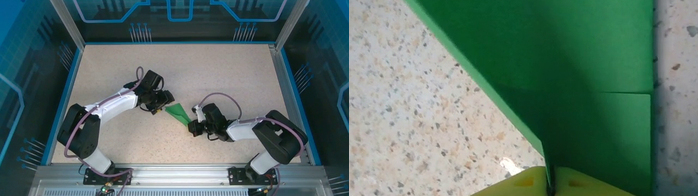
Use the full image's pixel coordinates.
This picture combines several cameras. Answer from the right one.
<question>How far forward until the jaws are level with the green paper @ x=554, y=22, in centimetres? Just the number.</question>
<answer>3.3</answer>
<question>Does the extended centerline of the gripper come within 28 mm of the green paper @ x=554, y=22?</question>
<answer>no</answer>
